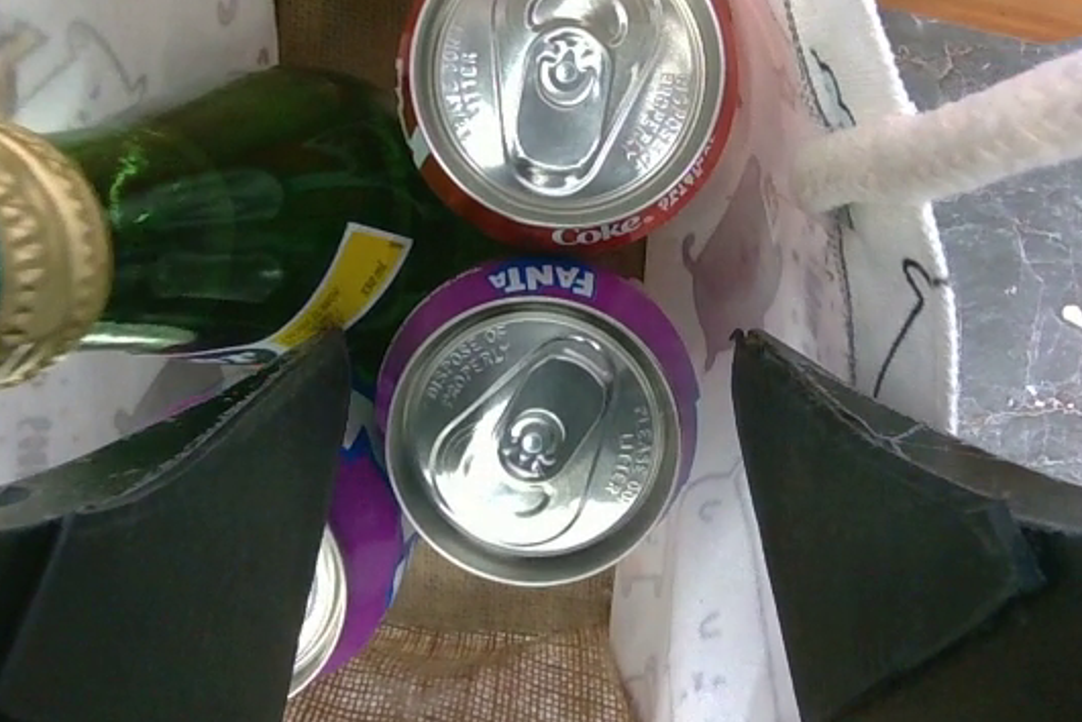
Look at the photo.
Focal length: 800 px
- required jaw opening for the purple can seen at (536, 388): 5.9 cm
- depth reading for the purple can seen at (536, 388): 14.2 cm
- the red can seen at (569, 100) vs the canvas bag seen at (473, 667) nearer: the red can
